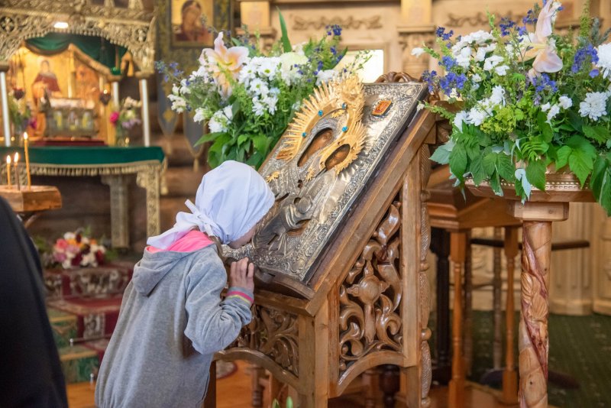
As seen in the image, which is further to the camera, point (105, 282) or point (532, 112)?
point (105, 282)

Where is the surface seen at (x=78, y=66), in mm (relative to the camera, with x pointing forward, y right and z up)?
(7234, -2072, 1257)

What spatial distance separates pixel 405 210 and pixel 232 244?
56cm

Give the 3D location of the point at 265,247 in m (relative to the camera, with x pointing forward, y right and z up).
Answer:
(2.51, -0.13, -0.14)

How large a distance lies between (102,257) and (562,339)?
134 inches

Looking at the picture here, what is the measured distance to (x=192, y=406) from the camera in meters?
2.20

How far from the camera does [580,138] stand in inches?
82.7

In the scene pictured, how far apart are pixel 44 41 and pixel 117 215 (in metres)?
1.65

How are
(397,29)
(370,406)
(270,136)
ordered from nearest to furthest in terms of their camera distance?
(270,136)
(370,406)
(397,29)

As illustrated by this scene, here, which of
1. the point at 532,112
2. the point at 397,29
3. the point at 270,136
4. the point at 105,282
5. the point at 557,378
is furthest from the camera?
the point at 397,29

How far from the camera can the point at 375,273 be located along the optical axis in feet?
8.07

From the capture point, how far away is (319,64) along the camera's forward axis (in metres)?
3.05

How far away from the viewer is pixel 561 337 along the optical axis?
5.70 m

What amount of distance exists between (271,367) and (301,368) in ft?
0.61

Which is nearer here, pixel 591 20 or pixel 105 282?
pixel 591 20

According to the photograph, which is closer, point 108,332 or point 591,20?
point 591,20

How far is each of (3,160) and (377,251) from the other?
4.65 metres

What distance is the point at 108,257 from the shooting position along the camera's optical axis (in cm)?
629

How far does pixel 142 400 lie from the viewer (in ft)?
6.99

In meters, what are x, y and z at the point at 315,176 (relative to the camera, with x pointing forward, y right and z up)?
(2.56, 0.03, 0.09)

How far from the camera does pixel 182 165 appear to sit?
7973mm

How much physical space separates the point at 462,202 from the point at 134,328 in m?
1.74

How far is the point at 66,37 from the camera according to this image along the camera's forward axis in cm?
699
